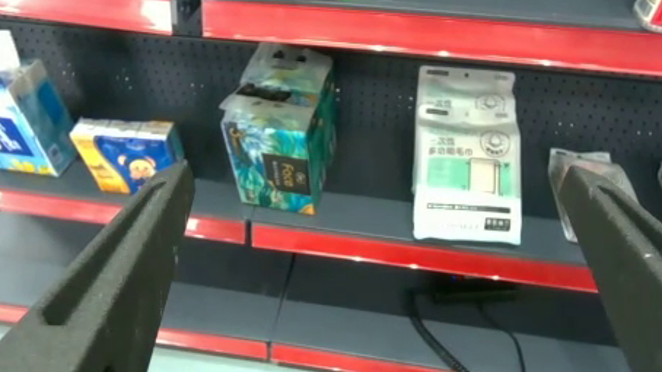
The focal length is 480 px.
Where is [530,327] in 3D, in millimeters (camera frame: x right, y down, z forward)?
(463, 329, 1067)

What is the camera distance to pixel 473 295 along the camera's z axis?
1.107 m

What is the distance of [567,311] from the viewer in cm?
109.2

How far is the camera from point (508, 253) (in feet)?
2.440

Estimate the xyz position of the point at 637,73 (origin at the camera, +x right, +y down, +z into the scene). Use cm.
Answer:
(31.8, -11.6, 48.0)

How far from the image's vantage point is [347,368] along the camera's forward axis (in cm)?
104.0

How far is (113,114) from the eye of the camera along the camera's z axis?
3.468ft

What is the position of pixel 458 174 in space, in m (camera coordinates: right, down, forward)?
(0.211, -0.018, 0.771)

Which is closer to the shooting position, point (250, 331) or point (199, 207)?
point (199, 207)

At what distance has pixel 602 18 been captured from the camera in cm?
47.8

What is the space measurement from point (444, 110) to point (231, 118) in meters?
0.367

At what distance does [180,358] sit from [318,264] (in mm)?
404

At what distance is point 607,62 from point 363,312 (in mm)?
767

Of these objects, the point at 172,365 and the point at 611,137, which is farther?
the point at 172,365

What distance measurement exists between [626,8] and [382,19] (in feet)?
0.849

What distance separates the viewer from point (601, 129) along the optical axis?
0.883m

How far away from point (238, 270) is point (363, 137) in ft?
1.539

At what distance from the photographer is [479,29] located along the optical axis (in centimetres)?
48.9

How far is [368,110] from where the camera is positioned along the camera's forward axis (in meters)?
0.954

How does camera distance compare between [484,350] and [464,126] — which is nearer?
[464,126]

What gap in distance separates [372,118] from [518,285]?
556mm
